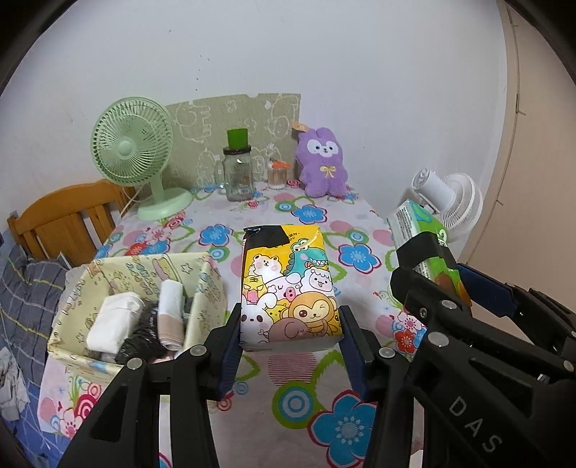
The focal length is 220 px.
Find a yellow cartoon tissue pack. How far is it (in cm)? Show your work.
Pixel: (288, 284)
Endpoints: (241, 288), (333, 288)
Size in pixels = 333 - 241 = 92 px
Physical size ≈ 4.7 cm
Depth = focal length × physical size / size in pixels = 220 × 4.7 / 92 = 11.2 cm
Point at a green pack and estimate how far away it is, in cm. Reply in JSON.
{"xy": [427, 241], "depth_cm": 10.9}
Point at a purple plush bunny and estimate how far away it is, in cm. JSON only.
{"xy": [322, 167], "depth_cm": 55.7}
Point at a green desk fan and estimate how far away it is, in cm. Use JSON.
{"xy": [135, 158], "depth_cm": 35.7}
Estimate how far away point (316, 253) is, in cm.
12.1
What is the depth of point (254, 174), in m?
0.669
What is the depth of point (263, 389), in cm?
21.2
